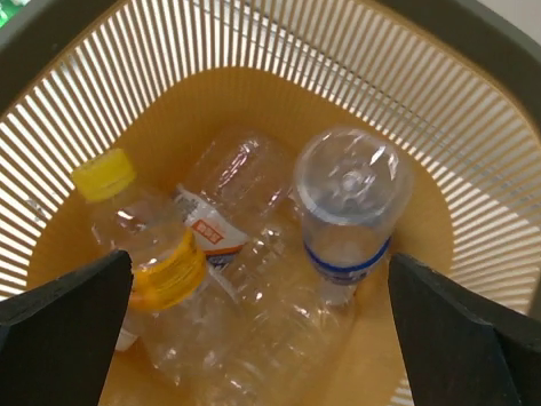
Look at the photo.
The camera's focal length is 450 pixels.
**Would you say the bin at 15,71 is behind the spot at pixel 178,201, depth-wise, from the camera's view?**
No.

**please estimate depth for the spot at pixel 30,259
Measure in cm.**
23.6 centimeters.

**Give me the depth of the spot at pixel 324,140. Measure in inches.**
9.9 inches.

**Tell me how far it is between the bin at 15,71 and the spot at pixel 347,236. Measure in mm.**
175 millimeters.

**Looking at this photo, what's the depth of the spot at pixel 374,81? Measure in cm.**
27.0 centimeters.

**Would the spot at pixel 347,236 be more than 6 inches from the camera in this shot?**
Yes.

